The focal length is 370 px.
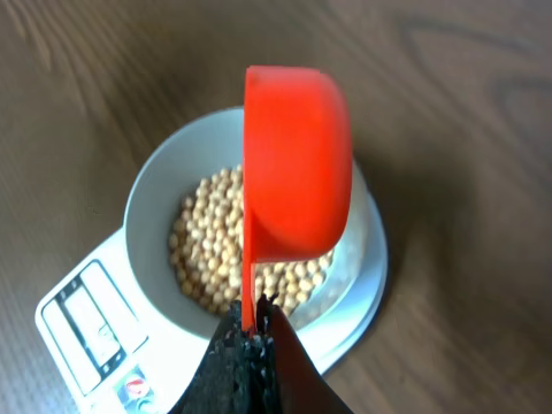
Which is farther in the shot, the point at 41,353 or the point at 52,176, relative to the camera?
the point at 52,176

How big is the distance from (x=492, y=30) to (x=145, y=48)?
0.966ft

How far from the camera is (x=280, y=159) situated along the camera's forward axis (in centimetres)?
9.3

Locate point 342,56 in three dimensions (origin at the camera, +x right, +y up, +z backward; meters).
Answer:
(0.054, 0.124, -0.313)

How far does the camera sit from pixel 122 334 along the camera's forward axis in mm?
227

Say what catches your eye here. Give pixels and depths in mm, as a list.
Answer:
- orange-red scoop [298, 162]: 94 mm

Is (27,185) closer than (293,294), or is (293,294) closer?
(293,294)

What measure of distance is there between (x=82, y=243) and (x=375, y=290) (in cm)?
21.3

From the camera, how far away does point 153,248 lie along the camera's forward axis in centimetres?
19.8

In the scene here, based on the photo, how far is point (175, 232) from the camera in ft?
0.71

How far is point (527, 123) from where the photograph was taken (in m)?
0.28

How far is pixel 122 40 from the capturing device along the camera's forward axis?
343 mm

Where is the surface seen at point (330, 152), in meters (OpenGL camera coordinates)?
(0.014, 0.014, -0.096)

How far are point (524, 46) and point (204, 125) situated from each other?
0.26m

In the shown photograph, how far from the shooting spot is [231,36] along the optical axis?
332mm

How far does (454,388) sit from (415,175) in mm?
135

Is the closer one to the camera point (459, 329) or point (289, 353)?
point (289, 353)

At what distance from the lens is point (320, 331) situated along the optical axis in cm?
20.3
